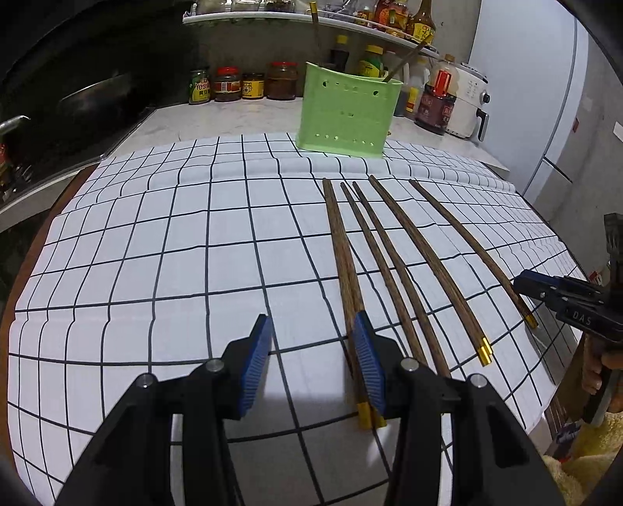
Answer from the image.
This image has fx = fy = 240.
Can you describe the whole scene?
A kitchen counter is covered with a white cloth with a dark grid pattern, and several brown sticks with yellow ends lie on it. A green basket stands at the back, with jars, bottles and a white appliance behind and beside it. Black gripper jaws with blue pads reach in from the bottom, and another gripper is visible at the right with a hand near it.
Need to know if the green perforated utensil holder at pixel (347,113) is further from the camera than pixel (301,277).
yes
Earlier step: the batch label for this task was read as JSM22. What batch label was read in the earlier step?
JSM22
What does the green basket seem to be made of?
Plastic
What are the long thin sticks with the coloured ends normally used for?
They look like chopsticks, which are used for picking up food.
